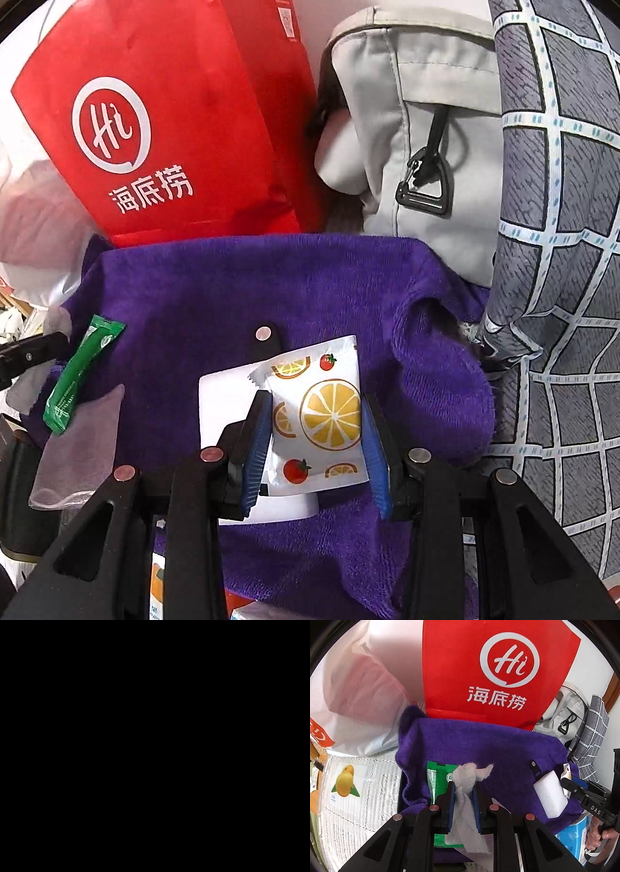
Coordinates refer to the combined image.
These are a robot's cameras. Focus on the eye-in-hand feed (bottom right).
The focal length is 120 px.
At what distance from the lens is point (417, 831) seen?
2.01 inches

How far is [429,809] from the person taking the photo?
72 mm

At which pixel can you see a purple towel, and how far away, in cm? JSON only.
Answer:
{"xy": [484, 746], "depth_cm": 21.3}

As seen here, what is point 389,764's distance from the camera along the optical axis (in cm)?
17.5

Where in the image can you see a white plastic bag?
(358, 688)

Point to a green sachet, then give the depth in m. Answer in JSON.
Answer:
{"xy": [440, 781], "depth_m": 0.163}

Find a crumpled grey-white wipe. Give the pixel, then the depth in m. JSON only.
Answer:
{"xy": [465, 779], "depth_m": 0.108}

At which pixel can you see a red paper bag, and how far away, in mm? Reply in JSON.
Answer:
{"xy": [494, 668], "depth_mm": 121}

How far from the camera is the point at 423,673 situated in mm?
127

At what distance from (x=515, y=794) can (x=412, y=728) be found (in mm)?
202

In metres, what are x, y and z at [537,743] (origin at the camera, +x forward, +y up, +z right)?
(0.231, 0.026, 0.167)

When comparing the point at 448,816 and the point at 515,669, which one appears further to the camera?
the point at 515,669

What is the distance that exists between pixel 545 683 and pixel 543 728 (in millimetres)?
148

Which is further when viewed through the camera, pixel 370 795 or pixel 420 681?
pixel 420 681

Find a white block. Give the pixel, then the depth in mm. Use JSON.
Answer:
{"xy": [550, 794], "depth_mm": 157}

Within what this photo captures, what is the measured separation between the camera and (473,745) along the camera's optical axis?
8.25 inches

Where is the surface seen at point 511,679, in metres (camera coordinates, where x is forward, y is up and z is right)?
(0.133, 0.105, 0.067)

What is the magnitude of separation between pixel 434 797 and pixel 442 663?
0.172 metres

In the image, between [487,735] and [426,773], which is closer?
[426,773]

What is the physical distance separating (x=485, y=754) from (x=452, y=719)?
0.083m

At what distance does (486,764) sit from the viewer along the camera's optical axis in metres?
0.201

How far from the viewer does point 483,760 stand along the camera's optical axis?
20.4cm

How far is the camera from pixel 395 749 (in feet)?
0.624
